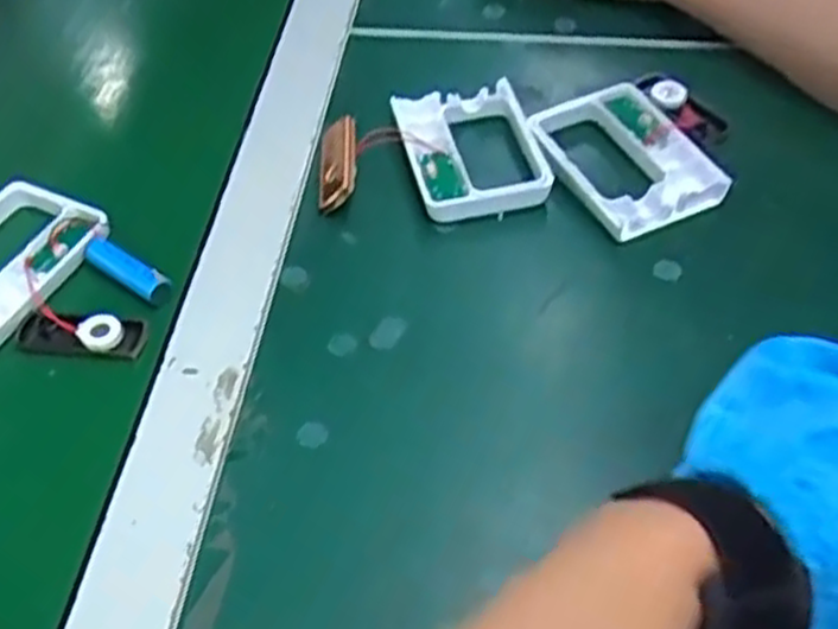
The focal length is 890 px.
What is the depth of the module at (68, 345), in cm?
43.1
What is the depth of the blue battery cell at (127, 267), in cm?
44.9
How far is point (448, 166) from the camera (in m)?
0.474
